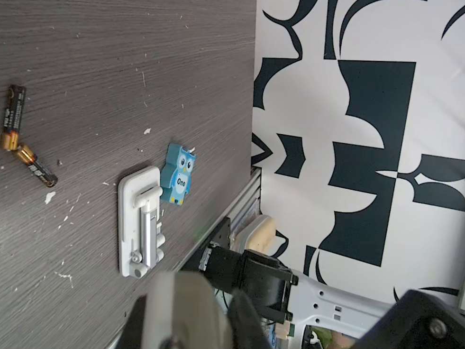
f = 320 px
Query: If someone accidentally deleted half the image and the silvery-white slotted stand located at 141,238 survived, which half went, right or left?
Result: Right.
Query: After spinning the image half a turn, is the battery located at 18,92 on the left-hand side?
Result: No.
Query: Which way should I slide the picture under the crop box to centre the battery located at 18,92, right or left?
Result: Right.
